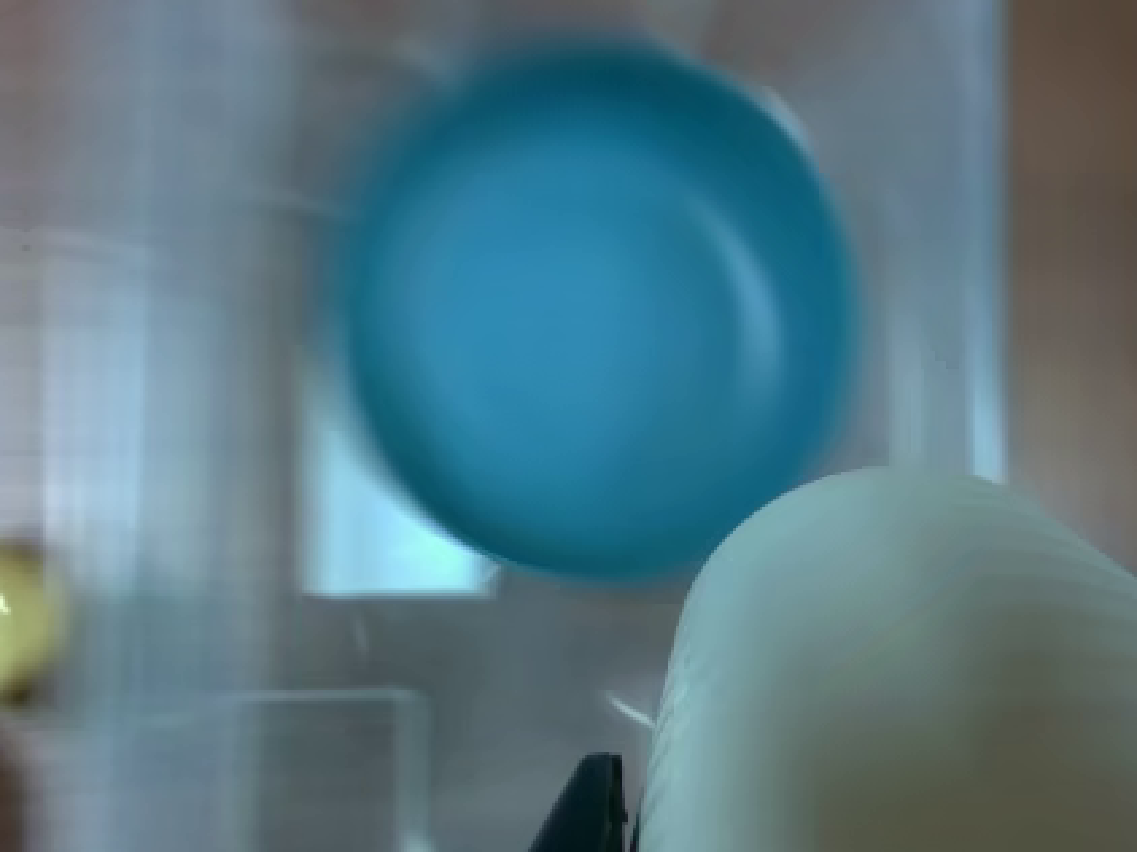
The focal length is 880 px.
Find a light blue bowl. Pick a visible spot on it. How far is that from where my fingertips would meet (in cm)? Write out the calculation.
Where the fingertips would meet: pixel (642, 797), depth ≈ 9.5 cm
Light blue bowl: pixel (596, 295), depth ≈ 37.0 cm
Forward = object depth − fingertip depth = 37.0 − 9.5 = 27.5 cm
Right of the fingertips ≈ -2.2 cm
Down from the fingertips ≈ -11.5 cm
Straight-line distance = √(forward² + right² + down²) = √(27.5² + (-2.2)² + (-11.5)²) = 29.9 cm
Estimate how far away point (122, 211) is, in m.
0.35
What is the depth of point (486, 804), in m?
0.37
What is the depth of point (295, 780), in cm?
35.7
